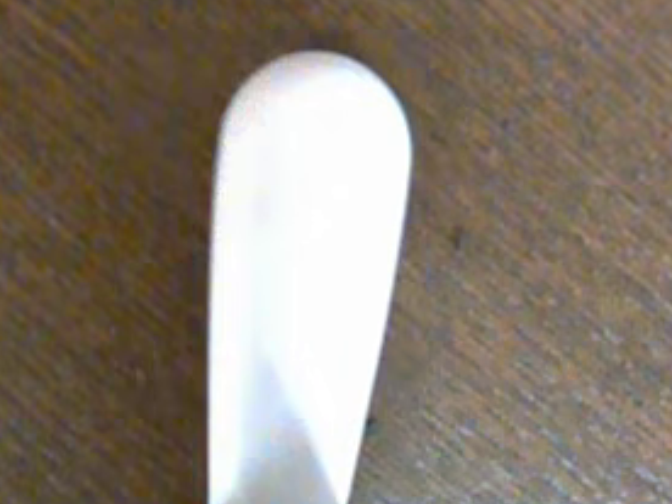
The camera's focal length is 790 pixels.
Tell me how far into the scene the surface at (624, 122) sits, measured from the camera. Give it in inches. 4.1 in
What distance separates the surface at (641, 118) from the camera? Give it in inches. 4.1 in
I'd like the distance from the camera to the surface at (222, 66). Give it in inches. 3.7 in
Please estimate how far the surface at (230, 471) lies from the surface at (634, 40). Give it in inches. 2.9 in
